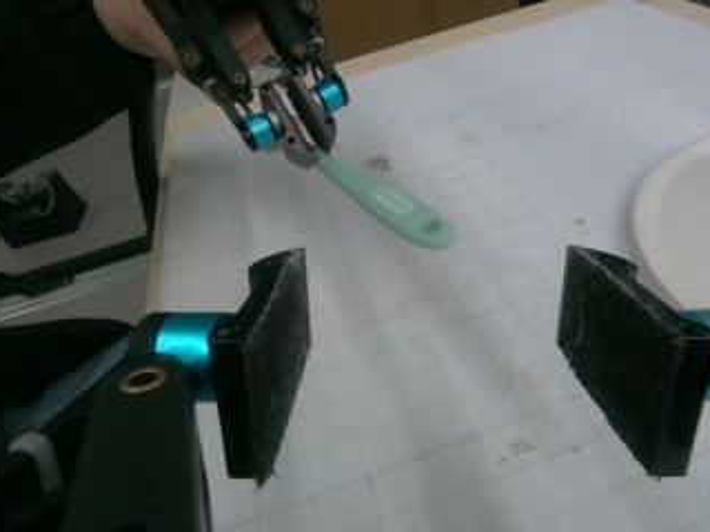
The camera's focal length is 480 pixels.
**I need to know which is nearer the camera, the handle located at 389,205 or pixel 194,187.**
handle located at 389,205

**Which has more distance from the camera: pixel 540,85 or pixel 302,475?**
pixel 540,85

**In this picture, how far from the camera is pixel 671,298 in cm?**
21.4

